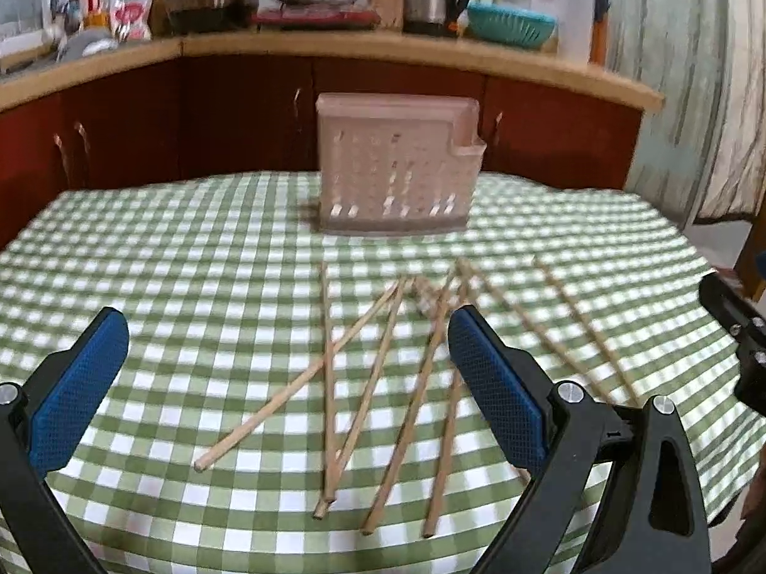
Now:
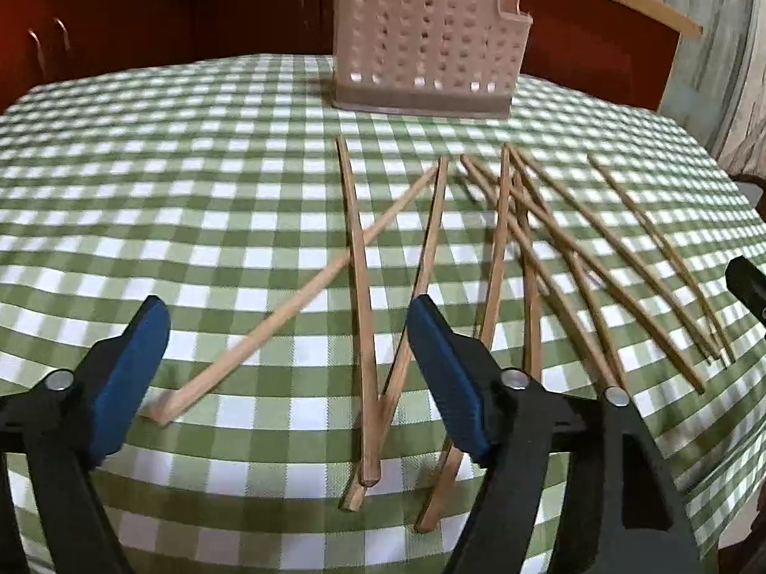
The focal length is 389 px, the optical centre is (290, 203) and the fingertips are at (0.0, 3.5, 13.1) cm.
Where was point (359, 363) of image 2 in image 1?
[326, 431]
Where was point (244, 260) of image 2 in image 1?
[251, 364]
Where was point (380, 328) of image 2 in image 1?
[342, 409]
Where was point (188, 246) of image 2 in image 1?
[212, 353]
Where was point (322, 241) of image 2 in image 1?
[306, 349]
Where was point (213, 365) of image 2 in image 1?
[233, 433]
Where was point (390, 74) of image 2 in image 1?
[363, 208]
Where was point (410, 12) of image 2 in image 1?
[379, 155]
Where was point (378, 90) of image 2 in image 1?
[354, 221]
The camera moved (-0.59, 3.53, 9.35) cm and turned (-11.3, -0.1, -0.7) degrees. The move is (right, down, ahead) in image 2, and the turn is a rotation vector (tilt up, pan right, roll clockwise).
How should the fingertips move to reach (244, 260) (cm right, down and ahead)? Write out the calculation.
Same point in image 1: (251, 364)
Lens distortion: too large to triangulate
Depth ≈ 20.1 cm
Right of the camera = (x - centre x) × depth / focal length = (244 - 290) × 20.1 / 389 = -2.4 cm
Down from the camera = (y - centre y) × depth / focal length = (260 - 203) × 20.1 / 389 = 2.9 cm
Offset = (right, down, depth) - fingertips = (-2.4, 2.9, 20.1) - (0.0, 3.5, 13.1) = (-2.4, -0.6, 7.0) cm
Between the fingers? no
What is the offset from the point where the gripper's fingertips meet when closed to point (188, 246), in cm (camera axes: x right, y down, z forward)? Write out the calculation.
Same point in image 1: (212, 353)
Lens distortion: too large to triangulate
Depth ≈ 20.8 cm
Right of the camera ≈ -5.6 cm
Down from the camera ≈ 2.4 cm
Offset = (right, down, depth) - fingertips = (-5.6, 2.4, 20.8) - (0.0, 3.5, 13.1) = (-5.6, -1.1, 7.7) cm
Between the fingers? no
